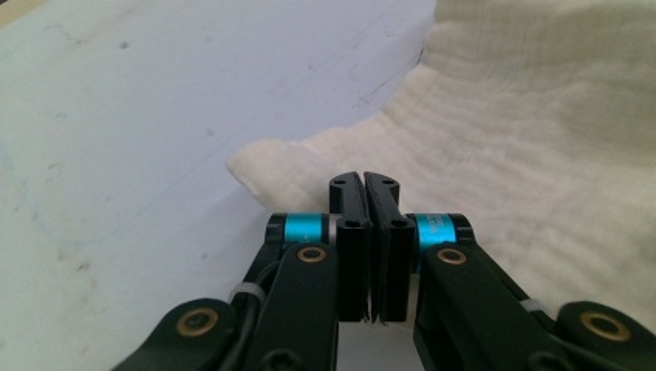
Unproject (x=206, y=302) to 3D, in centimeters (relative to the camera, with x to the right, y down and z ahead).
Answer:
(-2.2, 2.1, 6.1)

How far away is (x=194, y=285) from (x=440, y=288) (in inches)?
4.45

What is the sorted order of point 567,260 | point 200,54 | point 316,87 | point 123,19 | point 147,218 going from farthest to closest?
point 123,19, point 200,54, point 316,87, point 147,218, point 567,260

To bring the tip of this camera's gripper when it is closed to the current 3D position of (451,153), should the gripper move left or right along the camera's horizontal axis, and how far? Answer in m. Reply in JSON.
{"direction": "right", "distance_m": 0.044}

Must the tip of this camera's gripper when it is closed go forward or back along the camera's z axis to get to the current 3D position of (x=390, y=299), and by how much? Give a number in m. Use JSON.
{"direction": "back", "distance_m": 0.033}

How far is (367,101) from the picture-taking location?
0.568 feet

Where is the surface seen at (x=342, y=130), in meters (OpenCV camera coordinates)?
(0.007, -0.027, 0.164)

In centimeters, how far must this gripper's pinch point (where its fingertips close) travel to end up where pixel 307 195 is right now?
1.9

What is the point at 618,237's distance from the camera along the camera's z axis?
100 millimetres

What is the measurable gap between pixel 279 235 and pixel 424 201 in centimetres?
6.8

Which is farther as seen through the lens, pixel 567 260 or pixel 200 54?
pixel 200 54

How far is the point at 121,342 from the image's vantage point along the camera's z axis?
135 mm

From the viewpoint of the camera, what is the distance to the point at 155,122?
184 millimetres

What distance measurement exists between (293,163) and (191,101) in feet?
0.323

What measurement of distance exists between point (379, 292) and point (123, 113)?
18.2cm

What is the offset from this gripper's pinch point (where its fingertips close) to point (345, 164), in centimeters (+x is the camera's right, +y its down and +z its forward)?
(-0.2, -1.7, 3.6)

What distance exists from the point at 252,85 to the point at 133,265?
10.9 cm

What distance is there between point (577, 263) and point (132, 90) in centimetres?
22.8

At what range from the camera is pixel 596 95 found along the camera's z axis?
0.419ft

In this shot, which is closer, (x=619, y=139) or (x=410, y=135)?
(x=619, y=139)

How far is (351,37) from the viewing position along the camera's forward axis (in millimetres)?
195

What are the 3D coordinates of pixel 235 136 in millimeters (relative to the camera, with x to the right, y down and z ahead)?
(-48, -25, 173)

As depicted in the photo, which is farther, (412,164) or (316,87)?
(316,87)

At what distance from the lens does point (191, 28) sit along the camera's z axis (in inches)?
8.49

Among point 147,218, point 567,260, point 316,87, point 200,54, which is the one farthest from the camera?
point 200,54

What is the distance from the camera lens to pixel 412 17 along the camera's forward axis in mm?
196

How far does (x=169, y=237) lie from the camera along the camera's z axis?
15.3 cm
